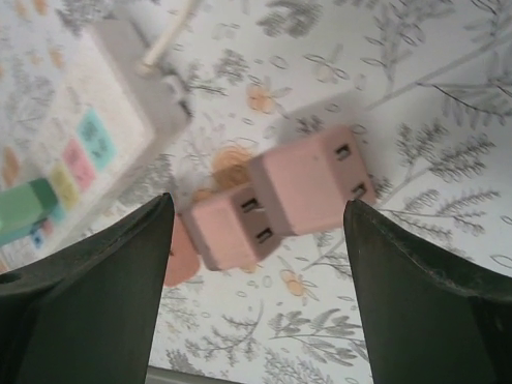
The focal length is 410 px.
1. To crop this photo so the pink USB plug seen at (305, 180) is cut out but the teal plug seen at (10, 214) stays in, which side should be trimmed: right or left?
right
2. To guide a person at the camera from the pink USB plug seen at (305, 180) to the teal plug seen at (10, 214), do I say go right or left?
left
3. A robot reported the pink USB plug seen at (305, 180) as the more distant object compared with the teal plug seen at (10, 214). Was that report accurate?
no
